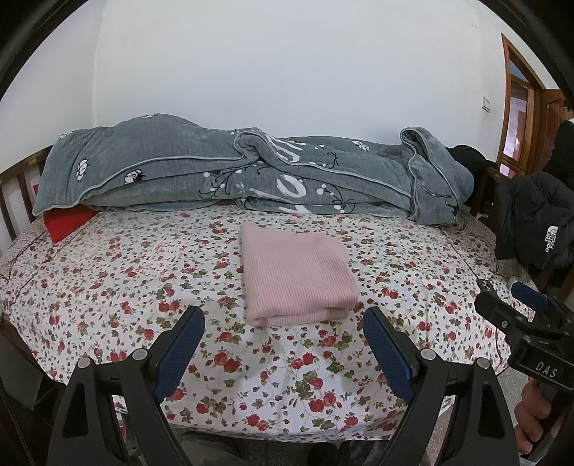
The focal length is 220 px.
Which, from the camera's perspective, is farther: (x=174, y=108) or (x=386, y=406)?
(x=174, y=108)

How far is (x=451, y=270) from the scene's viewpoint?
1.564ft

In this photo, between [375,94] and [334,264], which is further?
[375,94]

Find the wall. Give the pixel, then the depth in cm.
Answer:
[287,72], 72.3 cm

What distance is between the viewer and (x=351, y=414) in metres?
0.250

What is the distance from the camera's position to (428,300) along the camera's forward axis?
1.227 ft

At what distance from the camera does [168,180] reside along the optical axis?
1.951 feet

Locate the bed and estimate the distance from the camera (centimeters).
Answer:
(107, 272), 40.3 centimeters

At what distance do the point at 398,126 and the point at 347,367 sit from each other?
107.5 centimetres

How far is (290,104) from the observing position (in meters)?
0.809

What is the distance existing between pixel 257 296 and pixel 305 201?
1.409 feet

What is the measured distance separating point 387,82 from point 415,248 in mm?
811

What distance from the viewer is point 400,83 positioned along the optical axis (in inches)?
28.70

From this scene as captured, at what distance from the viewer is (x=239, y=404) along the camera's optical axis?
0.839ft

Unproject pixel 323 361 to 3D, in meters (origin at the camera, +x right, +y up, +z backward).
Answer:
(0.061, -0.171, -0.300)

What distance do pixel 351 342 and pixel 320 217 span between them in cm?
44.2

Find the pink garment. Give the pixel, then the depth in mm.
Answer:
[292, 276], 369 mm

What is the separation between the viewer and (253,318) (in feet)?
1.045

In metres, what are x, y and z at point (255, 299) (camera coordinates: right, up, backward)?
(-0.043, -0.078, -0.329)

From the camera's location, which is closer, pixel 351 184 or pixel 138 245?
pixel 138 245
